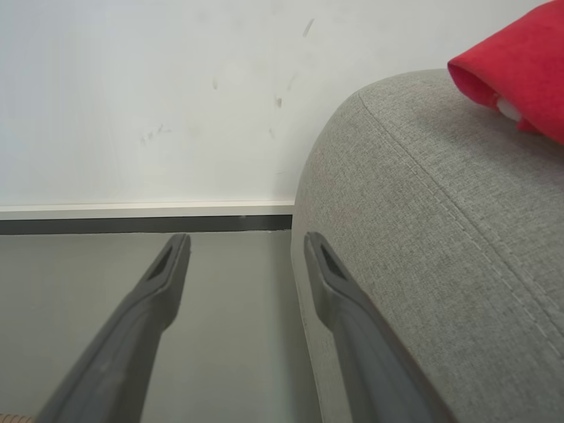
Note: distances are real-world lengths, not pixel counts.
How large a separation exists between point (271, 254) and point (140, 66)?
0.34 metres

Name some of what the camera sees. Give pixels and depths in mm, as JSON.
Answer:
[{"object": "seat", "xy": [439, 235], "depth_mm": 138}, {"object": "pale wall", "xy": [87, 99], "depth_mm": 370}, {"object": "red cloth", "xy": [556, 76], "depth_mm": 120}]

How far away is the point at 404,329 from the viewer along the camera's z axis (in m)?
0.14

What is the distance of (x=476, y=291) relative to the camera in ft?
0.38

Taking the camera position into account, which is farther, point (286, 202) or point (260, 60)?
point (286, 202)

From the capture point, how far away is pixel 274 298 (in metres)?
0.44

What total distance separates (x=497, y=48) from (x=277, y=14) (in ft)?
0.89

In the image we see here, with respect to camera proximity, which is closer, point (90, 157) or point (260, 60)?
point (260, 60)

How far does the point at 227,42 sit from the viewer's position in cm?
35.3

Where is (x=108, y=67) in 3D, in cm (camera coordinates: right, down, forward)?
(-22.0, -18.3, 35.2)

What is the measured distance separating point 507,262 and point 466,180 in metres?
0.05

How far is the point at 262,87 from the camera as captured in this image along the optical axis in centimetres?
39.0

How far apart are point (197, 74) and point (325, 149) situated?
8.61 inches

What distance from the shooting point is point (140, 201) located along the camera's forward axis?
477 millimetres

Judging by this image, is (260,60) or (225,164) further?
(225,164)

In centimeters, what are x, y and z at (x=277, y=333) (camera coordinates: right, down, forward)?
(-0.6, 17.6, 39.9)

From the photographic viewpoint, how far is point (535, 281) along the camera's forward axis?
10.4cm

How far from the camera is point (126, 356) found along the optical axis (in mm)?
60
